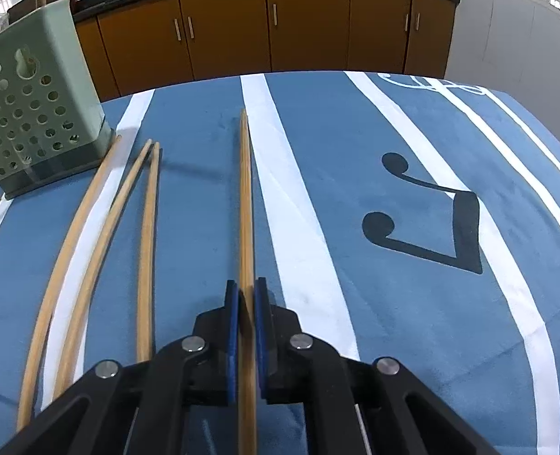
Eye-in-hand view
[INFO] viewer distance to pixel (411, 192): 0.176 m
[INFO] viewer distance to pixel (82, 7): 0.950 m
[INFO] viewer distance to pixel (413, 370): 0.106 m
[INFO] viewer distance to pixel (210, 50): 1.062 m
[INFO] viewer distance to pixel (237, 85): 0.277 m
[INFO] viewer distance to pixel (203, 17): 0.928 m
